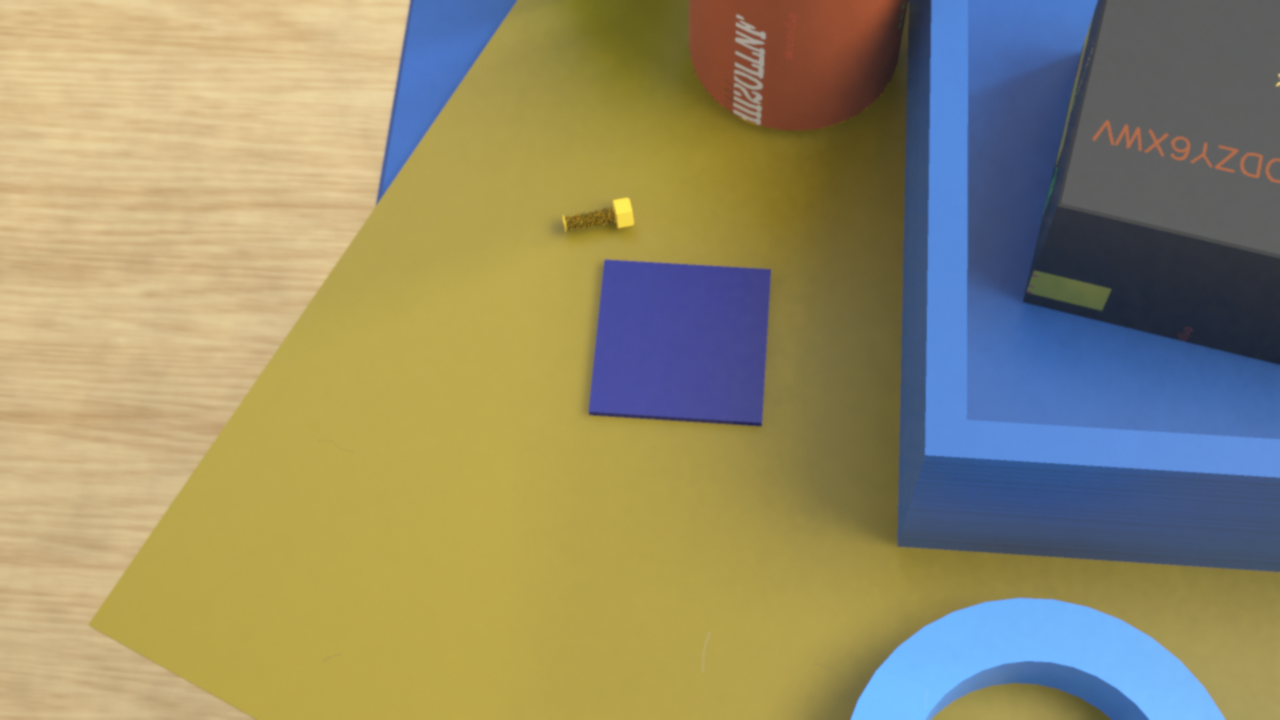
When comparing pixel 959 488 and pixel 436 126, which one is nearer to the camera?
pixel 959 488

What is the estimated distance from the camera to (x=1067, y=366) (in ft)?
1.879

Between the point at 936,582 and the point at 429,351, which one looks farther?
the point at 429,351

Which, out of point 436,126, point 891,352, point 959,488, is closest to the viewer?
point 959,488

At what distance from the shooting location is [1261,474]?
479 mm

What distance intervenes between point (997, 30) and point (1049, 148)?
5.1 cm

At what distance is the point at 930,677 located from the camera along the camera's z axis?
1.671 feet

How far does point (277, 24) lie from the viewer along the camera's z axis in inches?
54.81

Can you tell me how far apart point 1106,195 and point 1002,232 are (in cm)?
7.1

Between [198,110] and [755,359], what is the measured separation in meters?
0.889

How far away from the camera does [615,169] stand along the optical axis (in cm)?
61.3

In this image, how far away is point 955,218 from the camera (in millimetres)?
515

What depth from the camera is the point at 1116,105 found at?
53.9 centimetres

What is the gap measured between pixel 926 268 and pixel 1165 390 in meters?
0.108

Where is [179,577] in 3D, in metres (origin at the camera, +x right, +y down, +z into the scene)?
(-0.143, 0.068, 0.554)

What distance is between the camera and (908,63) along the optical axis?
0.623 m

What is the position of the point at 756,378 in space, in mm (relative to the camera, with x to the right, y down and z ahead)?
(38, 6, 574)
